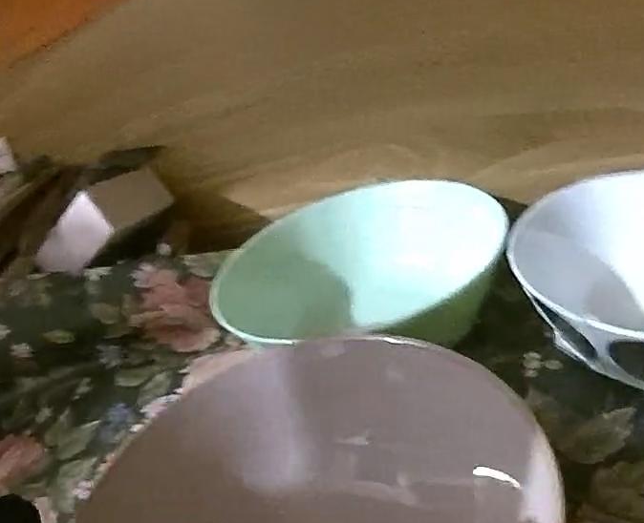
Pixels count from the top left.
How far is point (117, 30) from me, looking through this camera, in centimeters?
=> 33.3
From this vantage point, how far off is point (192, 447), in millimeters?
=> 211
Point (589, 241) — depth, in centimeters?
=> 26.4
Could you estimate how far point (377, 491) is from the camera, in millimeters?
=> 198
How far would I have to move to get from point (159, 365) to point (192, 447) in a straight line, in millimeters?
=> 137
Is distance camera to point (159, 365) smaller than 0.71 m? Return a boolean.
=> true
